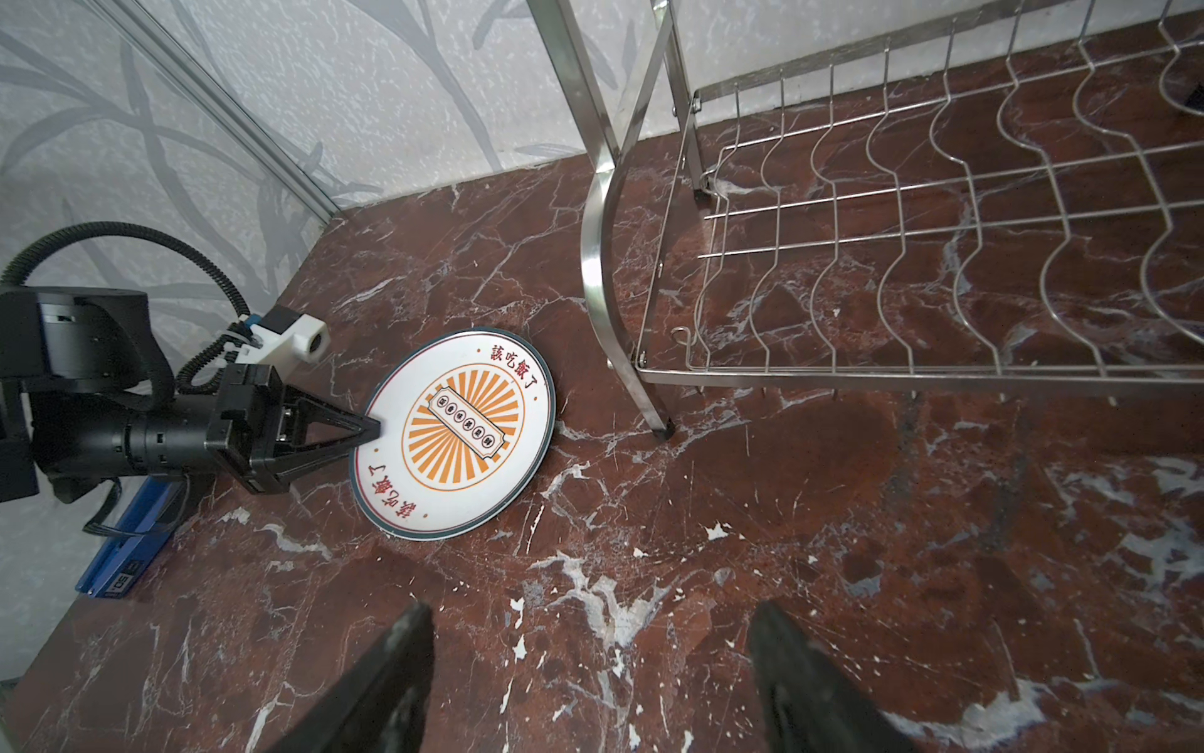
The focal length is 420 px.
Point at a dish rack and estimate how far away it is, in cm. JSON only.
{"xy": [950, 231], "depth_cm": 28.9}
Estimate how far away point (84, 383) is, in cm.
27.8
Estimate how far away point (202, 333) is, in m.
0.65
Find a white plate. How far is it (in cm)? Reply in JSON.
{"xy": [461, 409], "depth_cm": 38.1}
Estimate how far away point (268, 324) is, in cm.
37.1
